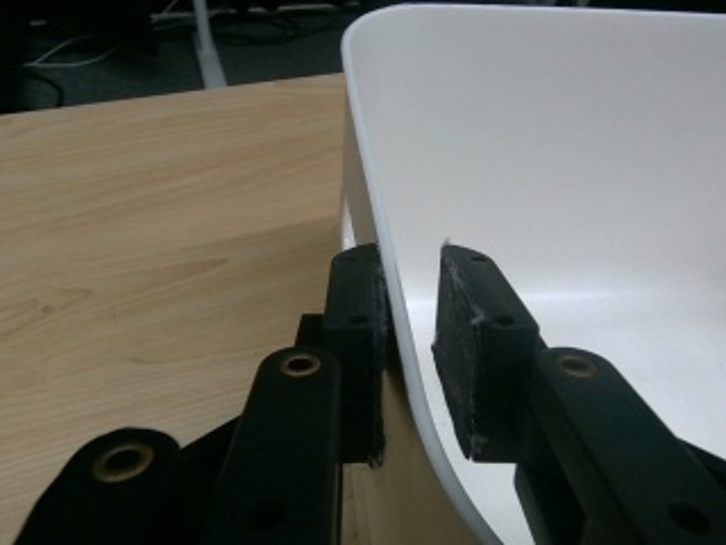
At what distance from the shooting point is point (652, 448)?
2.15 inches

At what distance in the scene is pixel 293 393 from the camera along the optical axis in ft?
0.214

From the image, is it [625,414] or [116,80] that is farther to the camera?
[116,80]

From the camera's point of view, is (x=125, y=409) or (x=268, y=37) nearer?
(x=125, y=409)

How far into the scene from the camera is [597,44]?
204 millimetres

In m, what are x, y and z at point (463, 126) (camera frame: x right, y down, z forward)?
(0.045, -0.065, 0.219)

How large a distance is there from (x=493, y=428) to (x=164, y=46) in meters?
2.012

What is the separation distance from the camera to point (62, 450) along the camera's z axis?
0.203m

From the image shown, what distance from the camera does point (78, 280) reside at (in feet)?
0.866

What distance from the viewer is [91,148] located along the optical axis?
0.344m

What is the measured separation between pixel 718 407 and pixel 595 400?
0.706ft

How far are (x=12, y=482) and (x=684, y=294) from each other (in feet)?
1.088

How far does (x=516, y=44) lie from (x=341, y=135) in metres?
0.195

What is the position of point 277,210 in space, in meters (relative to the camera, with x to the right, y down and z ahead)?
(-0.054, -0.040, 0.314)

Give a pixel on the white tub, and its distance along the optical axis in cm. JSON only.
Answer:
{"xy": [609, 146], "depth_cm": 23.0}

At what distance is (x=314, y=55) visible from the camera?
1785 mm

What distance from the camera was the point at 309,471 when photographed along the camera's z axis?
0.174ft

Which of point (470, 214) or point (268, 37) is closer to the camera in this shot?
point (470, 214)
